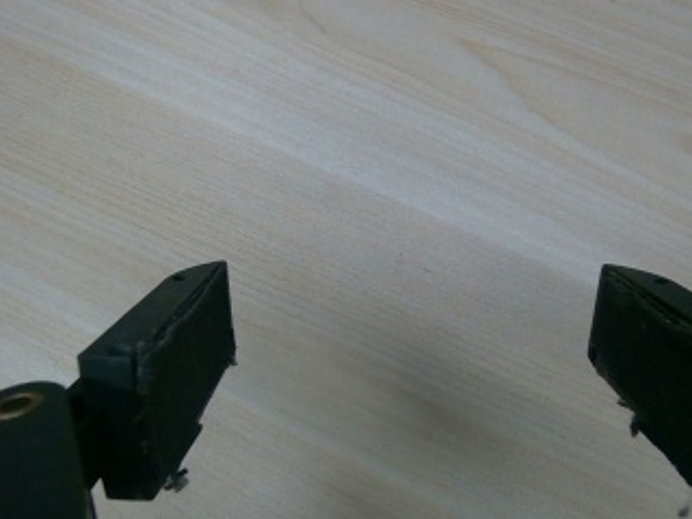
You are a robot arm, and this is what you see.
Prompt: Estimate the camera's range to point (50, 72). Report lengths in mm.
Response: In this image, the depth of point (50, 72) is roughly 179 millimeters.

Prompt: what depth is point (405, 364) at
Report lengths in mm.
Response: The distance between the lens and point (405, 364) is 147 millimeters.

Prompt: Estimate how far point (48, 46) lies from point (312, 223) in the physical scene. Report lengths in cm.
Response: Measured point to point, point (312, 223) and point (48, 46) are 12.4 centimeters apart.

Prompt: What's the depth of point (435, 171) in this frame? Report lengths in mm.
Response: The distance from the camera to point (435, 171) is 163 millimeters.

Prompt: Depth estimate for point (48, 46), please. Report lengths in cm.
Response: The distance between the lens and point (48, 46) is 18.2 centimeters.

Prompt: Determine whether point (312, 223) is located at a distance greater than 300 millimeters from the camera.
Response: No

